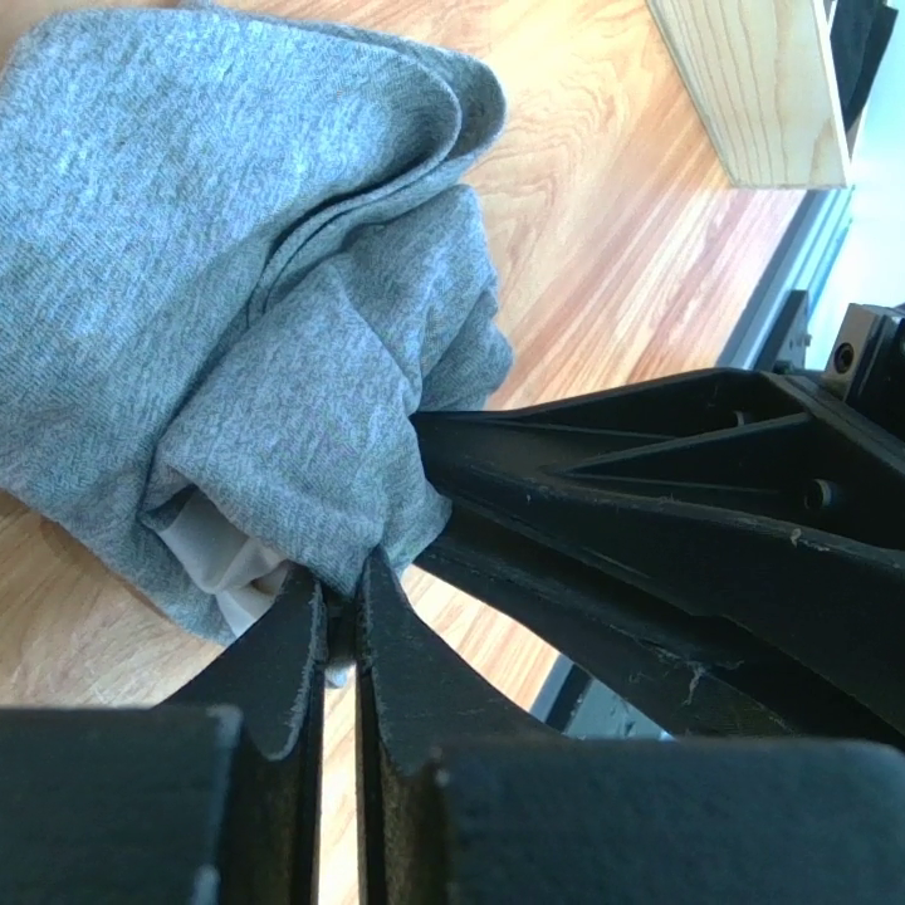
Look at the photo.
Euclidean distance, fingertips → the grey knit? 0.060 m
